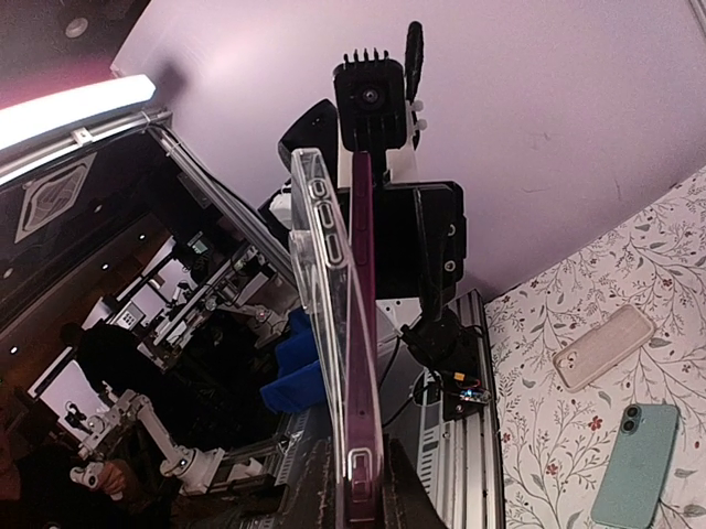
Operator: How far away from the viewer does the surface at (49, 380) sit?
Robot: 227.9 cm
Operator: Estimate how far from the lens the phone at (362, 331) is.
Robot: 9.6 cm
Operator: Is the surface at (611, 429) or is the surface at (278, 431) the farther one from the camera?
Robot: The surface at (278, 431)
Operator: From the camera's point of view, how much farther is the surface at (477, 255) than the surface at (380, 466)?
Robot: 67.0 cm
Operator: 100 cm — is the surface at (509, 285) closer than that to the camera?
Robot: Yes
